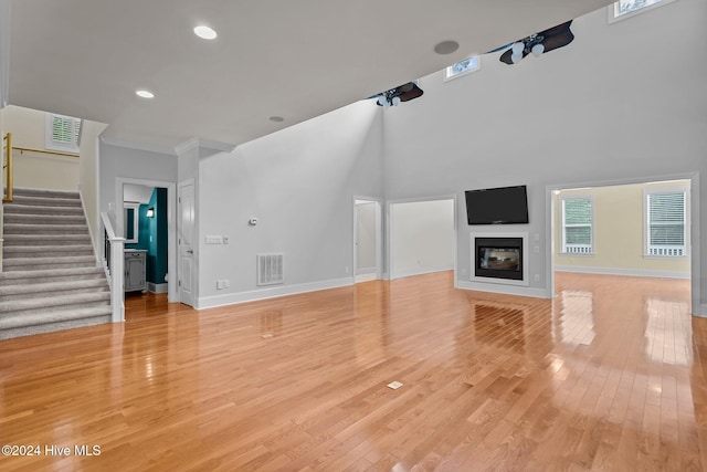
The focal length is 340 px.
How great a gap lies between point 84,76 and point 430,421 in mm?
4262

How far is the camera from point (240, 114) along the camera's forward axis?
4.29 m

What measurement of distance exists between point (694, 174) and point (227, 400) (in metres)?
6.59

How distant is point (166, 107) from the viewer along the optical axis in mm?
4102

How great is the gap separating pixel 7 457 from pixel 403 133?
8.14m

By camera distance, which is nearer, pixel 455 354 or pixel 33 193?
pixel 455 354

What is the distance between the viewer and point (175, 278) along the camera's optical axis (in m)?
6.18

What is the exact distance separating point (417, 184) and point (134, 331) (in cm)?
622

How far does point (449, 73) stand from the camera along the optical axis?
296 inches

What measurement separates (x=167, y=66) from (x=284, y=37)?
126 centimetres

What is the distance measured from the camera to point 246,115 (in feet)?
14.2

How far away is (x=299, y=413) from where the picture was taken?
229 centimetres

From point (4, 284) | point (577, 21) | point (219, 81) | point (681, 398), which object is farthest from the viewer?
point (577, 21)

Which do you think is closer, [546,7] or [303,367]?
[546,7]

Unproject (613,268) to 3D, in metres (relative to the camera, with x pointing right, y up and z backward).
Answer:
(7.13, -0.88, -9.28)

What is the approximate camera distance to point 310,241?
7.17 m

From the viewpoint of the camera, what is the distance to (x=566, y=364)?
310 centimetres

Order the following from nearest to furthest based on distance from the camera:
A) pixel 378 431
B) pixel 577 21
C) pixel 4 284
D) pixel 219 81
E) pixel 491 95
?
1. pixel 378 431
2. pixel 219 81
3. pixel 4 284
4. pixel 577 21
5. pixel 491 95

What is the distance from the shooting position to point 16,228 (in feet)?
17.8

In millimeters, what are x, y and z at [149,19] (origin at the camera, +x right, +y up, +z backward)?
(-1440, 1530, -2395)

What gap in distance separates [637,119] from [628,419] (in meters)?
5.06

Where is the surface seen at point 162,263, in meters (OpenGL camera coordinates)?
(-4.07, -0.59, -7.24)
